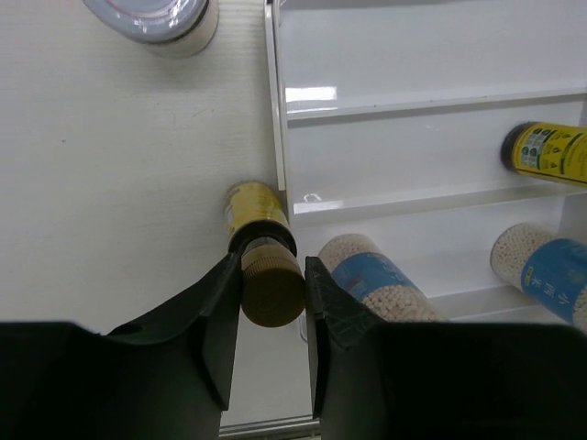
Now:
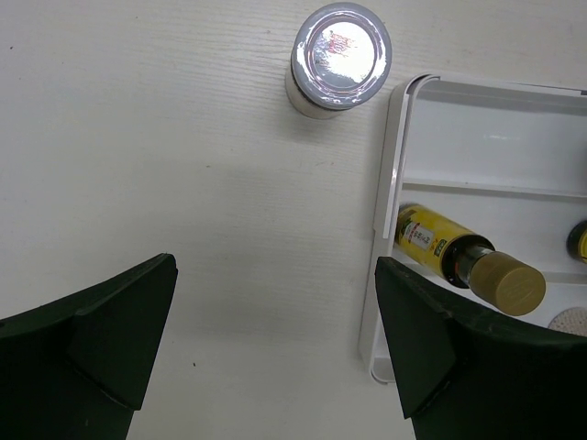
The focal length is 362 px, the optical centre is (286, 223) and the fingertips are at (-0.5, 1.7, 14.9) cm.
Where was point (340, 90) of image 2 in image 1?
[148, 12]
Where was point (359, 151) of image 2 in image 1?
[240, 90]
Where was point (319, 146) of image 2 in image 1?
[191, 92]
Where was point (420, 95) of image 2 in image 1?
[286, 5]
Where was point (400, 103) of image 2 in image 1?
[264, 20]
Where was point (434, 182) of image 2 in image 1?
[335, 113]
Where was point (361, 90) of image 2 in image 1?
[176, 8]
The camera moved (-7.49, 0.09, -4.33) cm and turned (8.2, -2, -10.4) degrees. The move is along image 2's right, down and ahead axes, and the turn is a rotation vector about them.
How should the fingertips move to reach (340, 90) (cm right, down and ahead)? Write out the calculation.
In image 1: (148, 12)
Lens distortion: small
Without the rotation = (148, 12) rotated by (-8.2, 2, 10.4) degrees = (204, 60)
Shift in x = 204 - 340 = -136 px
Pixels from centre = 204 - 286 = -82 px
Depth = (focal length * move right - pixels from centre * move ahead) / shift = (362 * (-7.49) - (-82) * (-4.33)) / (-136) = (-2711.38 - 355.06) / (-136) = -3066.44 / (-136) = 22.5 cm
Right of the camera = (x - centre x) * depth / focal length = (340 - 286) * 22.5 / 362 = 3.4 cm
Down from the camera = (y - centre y) * depth / focal length = (90 - 223) * 22.5 / 362 = -8.3 cm
From the fingertips = (right, down, depth) - fingertips = (3.4, -8.3, 22.5) - (-0.5, 1.7, 14.9) = (3.9, -10.0, 7.6) cm
Between the fingers? no
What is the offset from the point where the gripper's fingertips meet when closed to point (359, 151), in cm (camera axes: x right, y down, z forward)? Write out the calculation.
In image 1: (240, 90)
Lens distortion: small
Without the rotation = (240, 90) rotated by (-8.2, 2, 10.4) degrees = (273, 142)
Shift in x = 273 - 359 = -86 px
Pixels from centre = 273 - 286 = -13 px
Depth = (focal length * move right - pixels from centre * move ahead) / shift = (362 * (-7.49) - (-13) * (-4.33)) / (-86) = (-2711.38 - 56.29) / (-86) = -2767.67 / (-86) = 32.2 cm
Right of the camera = (x - centre x) * depth / focal length = (359 - 286) * 32.2 / 362 = 6.5 cm
Down from the camera = (y - centre y) * depth / focal length = (151 - 223) * 32.2 / 362 = -6.4 cm
From the fingertips = (right, down, depth) - fingertips = (6.5, -6.4, 32.2) - (-0.5, 1.7, 14.9) = (7.0, -8.1, 17.3) cm
Between the fingers? no
